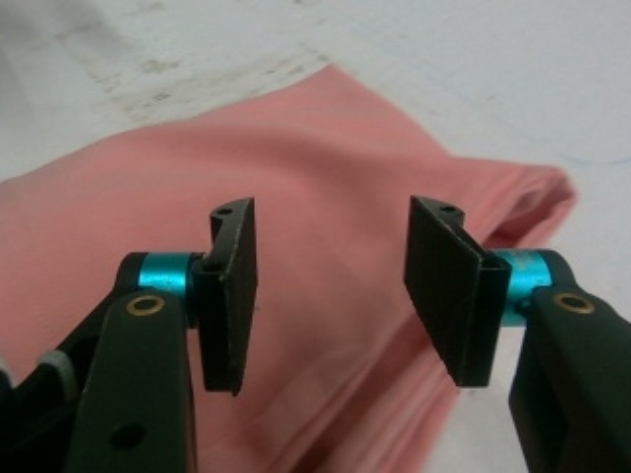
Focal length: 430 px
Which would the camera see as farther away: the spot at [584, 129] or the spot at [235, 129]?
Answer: The spot at [584, 129] is the more distant one.
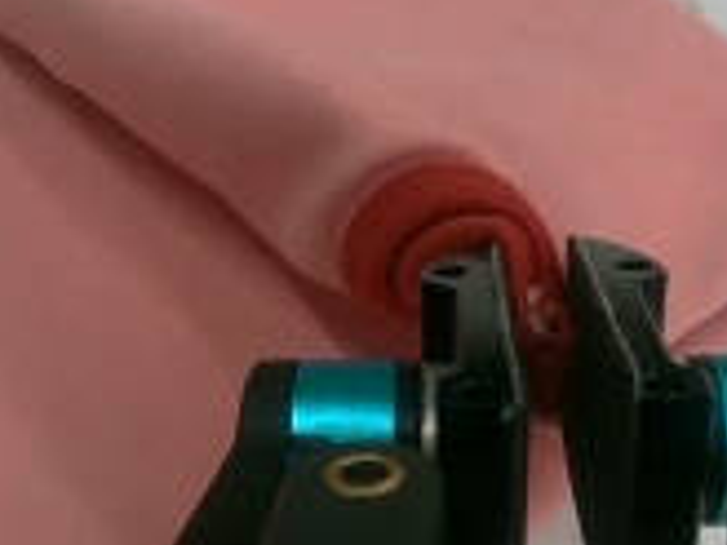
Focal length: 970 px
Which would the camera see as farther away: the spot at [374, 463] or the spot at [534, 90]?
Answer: The spot at [534, 90] is the more distant one.
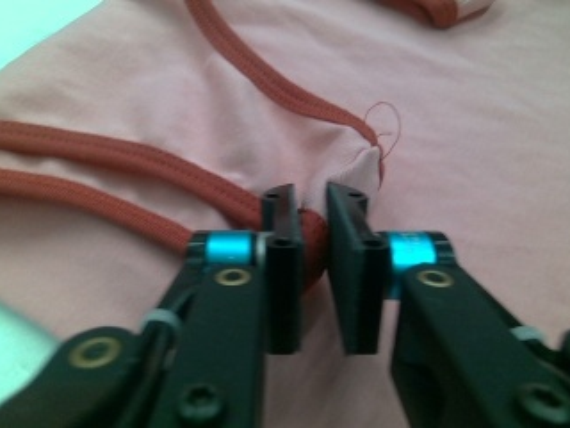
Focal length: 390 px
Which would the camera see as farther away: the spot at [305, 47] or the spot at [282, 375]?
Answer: The spot at [305, 47] is the more distant one.
